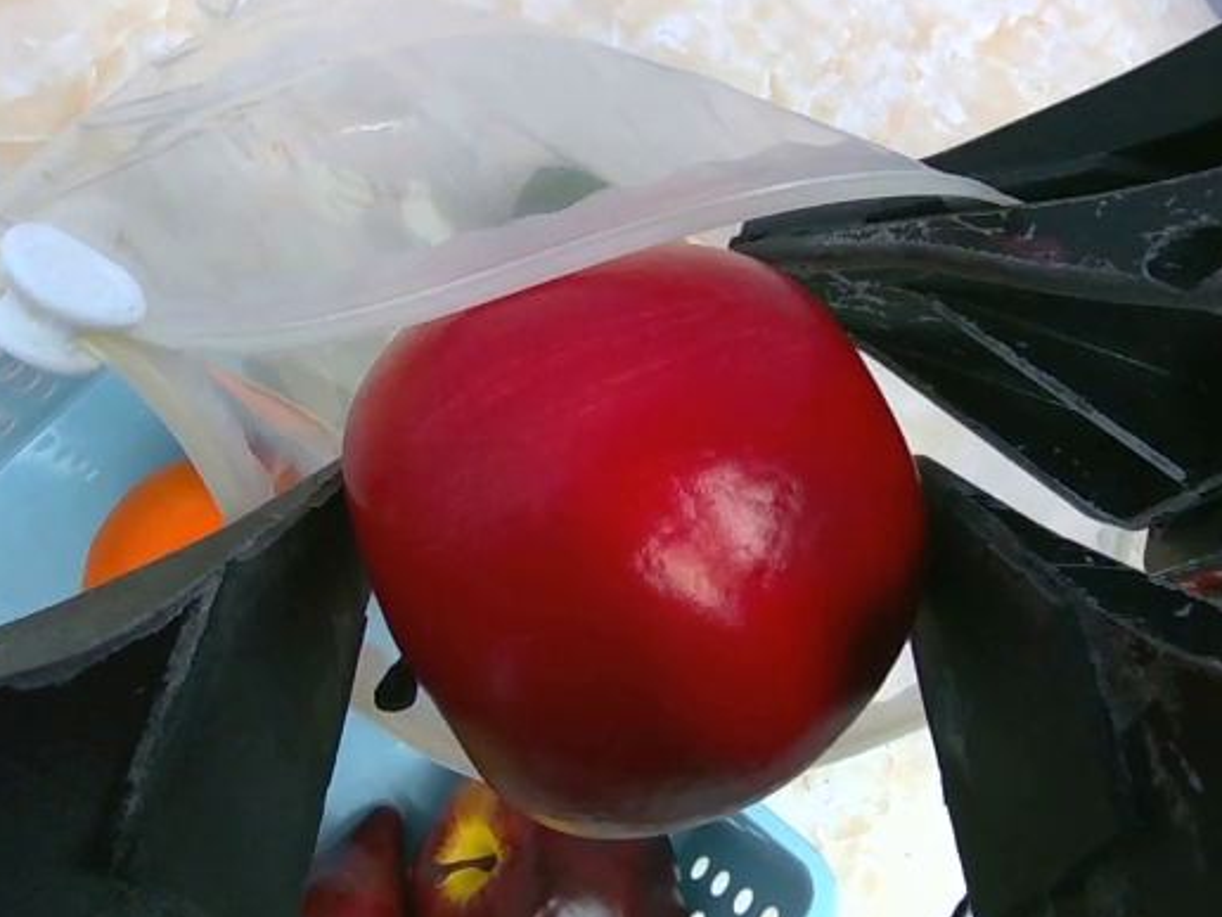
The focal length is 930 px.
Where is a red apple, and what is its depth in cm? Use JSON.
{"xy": [638, 515], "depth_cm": 10.0}
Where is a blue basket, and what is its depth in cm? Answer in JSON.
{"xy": [13, 460], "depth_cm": 29.5}
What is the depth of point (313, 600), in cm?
11.8
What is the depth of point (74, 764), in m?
0.069
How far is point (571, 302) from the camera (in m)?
0.113
